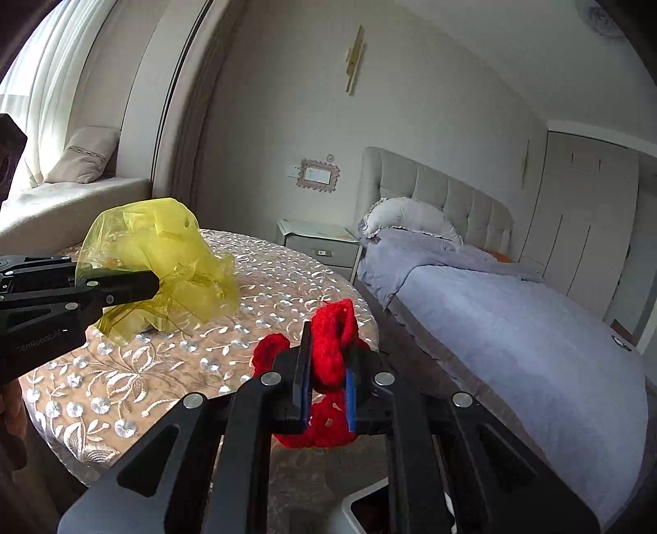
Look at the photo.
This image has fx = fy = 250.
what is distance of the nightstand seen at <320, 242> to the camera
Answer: 4.8 feet.
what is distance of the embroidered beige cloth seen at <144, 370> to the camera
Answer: 0.7 feet.
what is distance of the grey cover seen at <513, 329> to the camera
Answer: 2.2 feet.
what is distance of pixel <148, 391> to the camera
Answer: 0.7 feet.
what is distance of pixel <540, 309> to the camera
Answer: 3.1 feet.
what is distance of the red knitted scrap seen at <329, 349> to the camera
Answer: 0.3 feet.
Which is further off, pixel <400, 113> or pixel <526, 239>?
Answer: Pixel <526, 239>.
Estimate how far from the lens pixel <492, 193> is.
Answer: 7.0 feet.
